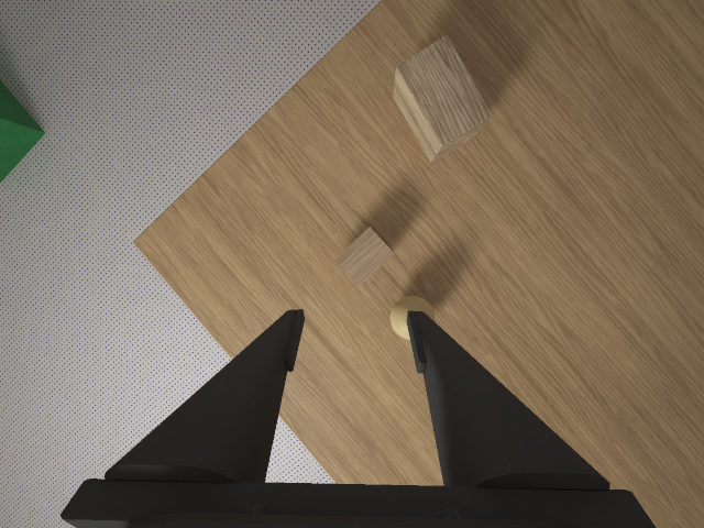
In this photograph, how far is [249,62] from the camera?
94.3 centimetres

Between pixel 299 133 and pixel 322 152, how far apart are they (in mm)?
31

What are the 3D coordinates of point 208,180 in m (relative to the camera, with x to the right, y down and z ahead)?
(-0.156, -0.090, 0.298)

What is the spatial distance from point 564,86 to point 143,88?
1.28 m

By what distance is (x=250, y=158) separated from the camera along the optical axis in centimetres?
29.2

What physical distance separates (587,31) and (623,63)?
1.73 inches

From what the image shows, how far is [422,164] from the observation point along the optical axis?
0.907 feet

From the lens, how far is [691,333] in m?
0.27

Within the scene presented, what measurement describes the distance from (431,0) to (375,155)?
0.502 feet

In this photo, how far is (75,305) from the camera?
3.538ft

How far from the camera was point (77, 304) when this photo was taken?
107.7 centimetres

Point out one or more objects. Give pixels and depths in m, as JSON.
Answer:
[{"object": "block", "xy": [364, 256], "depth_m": 0.256}, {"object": "ball", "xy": [402, 311], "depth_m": 0.253}]

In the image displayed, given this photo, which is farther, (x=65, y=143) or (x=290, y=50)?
(x=65, y=143)

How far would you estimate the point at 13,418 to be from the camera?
114.7 centimetres

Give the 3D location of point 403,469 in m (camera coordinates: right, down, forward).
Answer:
(0.057, 0.228, 0.305)

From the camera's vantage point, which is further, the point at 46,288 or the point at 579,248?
the point at 46,288

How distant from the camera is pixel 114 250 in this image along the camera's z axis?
104.4cm

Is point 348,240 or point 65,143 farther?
point 65,143
